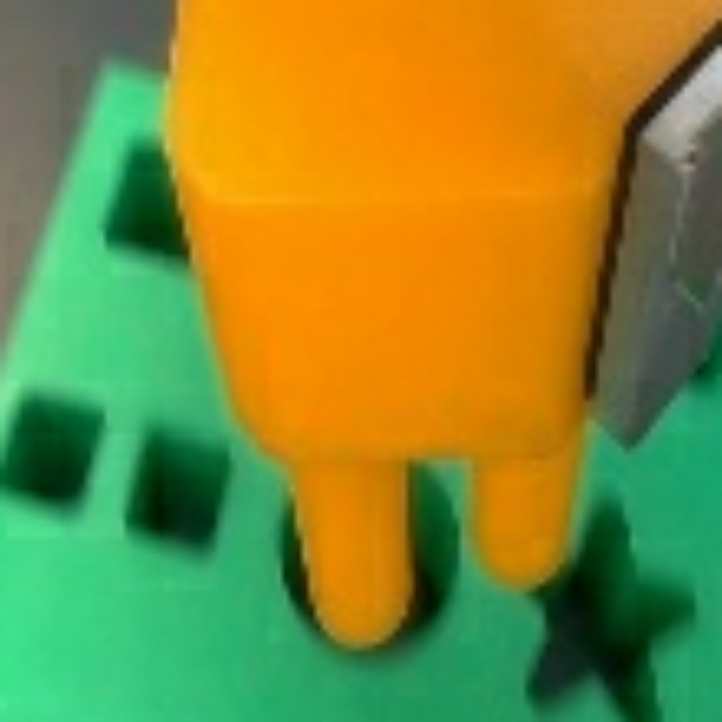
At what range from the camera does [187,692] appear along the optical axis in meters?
0.28

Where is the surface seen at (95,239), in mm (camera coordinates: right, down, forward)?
(-85, -29, 333)

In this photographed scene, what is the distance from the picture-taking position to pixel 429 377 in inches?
4.96

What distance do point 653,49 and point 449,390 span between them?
0.127 feet

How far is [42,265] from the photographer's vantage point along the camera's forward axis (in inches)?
12.94

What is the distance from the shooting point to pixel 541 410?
0.424 ft

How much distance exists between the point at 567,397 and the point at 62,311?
22.8cm

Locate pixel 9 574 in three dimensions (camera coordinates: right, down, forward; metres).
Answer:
(-0.097, 0.045, 0.289)

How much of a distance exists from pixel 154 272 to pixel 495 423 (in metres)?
0.22

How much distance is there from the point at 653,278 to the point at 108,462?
0.22 m

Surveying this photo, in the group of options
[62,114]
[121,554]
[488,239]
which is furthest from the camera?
[62,114]

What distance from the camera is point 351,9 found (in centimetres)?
12.3

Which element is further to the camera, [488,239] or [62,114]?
[62,114]

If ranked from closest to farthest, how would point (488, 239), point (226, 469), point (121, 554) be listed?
point (488, 239), point (121, 554), point (226, 469)

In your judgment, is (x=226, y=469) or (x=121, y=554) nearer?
(x=121, y=554)

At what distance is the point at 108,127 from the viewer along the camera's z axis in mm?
351

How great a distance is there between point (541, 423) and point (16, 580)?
0.20 m

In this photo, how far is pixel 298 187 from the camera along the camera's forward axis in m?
0.11

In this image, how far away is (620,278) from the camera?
0.12 m

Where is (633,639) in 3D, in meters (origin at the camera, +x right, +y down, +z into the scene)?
(0.086, 0.066, 0.319)

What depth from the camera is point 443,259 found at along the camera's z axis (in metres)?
0.11

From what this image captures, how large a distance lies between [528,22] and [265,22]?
31 millimetres
